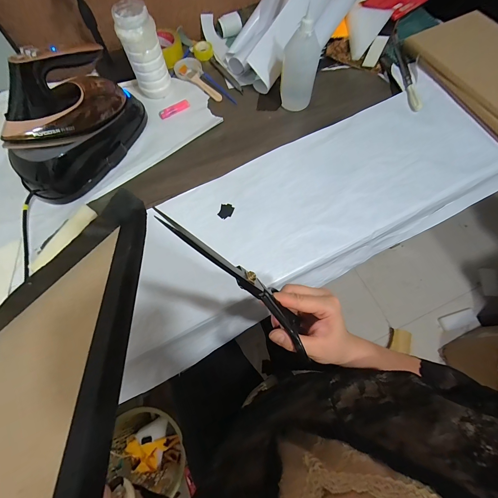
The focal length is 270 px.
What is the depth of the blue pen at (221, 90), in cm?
66.6
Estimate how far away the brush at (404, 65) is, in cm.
68.8
